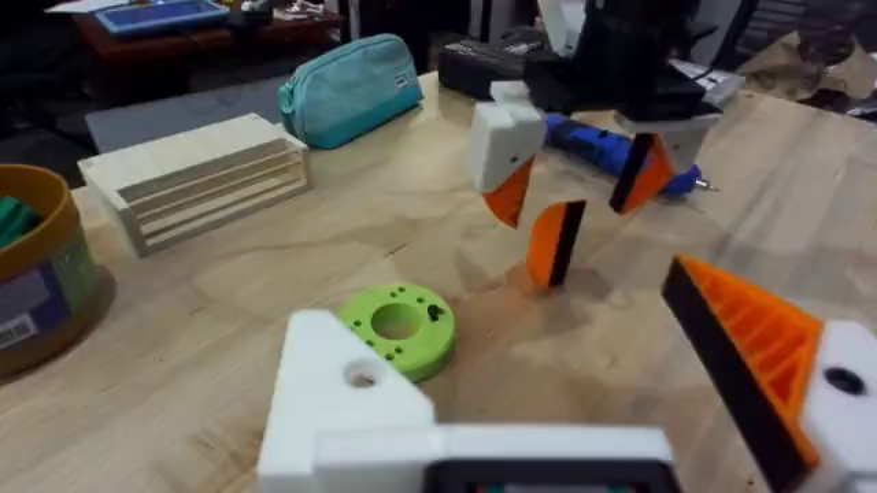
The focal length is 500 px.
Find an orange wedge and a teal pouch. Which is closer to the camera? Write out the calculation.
Orange wedge: at (747, 341), depth ≈ 13.2 cm
Teal pouch: at (348, 84), depth ≈ 62.8 cm
Comparison: 13.2 < 62.8
Closer: orange wedge
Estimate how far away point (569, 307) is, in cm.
41.6
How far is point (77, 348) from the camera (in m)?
0.363
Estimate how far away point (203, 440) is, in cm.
31.0
